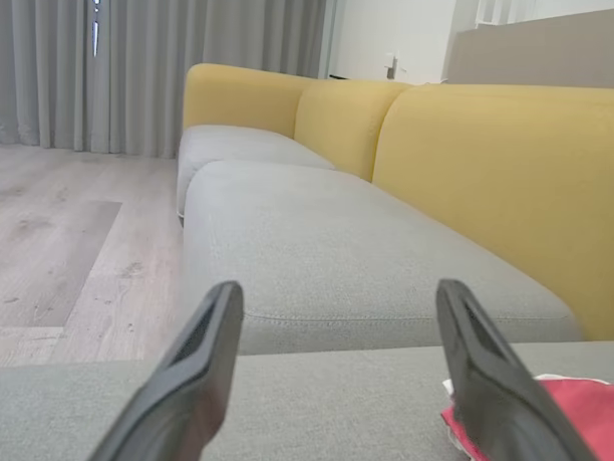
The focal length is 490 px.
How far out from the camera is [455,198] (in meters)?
1.176

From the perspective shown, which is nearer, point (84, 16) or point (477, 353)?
point (477, 353)

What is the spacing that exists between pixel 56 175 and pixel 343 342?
243.6 cm

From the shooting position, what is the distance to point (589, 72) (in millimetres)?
1206

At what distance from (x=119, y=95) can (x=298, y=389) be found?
342.2 cm

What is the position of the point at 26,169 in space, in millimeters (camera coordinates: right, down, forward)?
(-1457, -316, 2647)

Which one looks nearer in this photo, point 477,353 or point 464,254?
point 477,353

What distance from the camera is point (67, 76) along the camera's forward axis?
329.1cm

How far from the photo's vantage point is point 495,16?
181.0cm

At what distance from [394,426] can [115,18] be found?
353.8cm

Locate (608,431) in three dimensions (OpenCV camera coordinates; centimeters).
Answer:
(18.5, 12.3, 28.1)

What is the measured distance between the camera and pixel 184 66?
3432 mm

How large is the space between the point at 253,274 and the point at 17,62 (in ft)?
10.718

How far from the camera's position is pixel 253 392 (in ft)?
1.173

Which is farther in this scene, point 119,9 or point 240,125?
point 119,9

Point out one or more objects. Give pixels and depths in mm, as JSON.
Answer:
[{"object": "mustard-yellow backrest", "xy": [596, 194], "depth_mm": 772}]

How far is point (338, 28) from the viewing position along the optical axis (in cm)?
323.6

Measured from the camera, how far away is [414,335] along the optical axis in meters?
0.625
